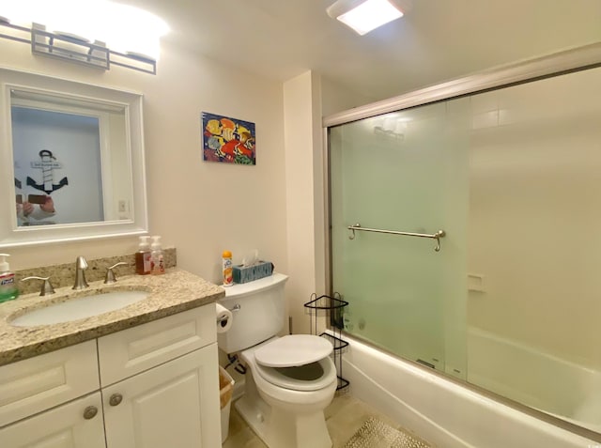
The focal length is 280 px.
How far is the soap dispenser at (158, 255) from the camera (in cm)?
131.4
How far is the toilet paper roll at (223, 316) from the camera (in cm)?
121.9
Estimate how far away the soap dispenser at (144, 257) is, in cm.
130.1
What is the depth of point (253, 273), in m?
1.642
